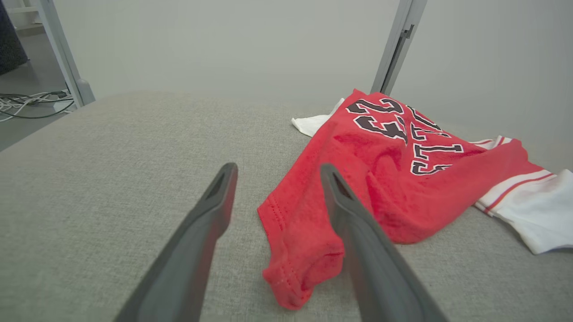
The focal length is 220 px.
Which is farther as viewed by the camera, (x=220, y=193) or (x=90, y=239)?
(x=90, y=239)

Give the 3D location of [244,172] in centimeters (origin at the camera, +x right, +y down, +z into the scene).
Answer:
(-4.3, 2.0, 23.1)

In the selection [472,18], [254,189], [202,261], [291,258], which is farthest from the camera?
[472,18]

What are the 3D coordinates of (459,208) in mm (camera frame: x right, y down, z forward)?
(162, 51, 198)

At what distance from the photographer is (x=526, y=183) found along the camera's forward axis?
0.752 ft

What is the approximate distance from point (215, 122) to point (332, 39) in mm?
456

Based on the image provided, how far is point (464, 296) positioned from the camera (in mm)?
151

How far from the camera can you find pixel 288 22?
586 millimetres

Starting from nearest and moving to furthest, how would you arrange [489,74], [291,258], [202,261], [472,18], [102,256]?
[202,261]
[291,258]
[102,256]
[472,18]
[489,74]

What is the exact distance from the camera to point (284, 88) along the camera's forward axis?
68.7 cm

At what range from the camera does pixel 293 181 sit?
200 mm

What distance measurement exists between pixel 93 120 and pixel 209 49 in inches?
16.79

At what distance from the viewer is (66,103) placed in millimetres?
1056

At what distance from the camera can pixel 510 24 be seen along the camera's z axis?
543 mm

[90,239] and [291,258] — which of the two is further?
[90,239]

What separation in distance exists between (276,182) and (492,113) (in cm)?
84.0

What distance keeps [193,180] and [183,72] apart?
0.598 meters

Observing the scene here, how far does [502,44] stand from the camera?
57.2 cm

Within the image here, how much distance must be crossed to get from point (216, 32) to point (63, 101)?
1.041 m

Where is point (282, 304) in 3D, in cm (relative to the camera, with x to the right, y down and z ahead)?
(-0.2, 9.1, 13.0)

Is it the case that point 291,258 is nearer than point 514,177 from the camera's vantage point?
Yes

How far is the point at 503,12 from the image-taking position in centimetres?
53.0

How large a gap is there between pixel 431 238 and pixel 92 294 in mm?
258
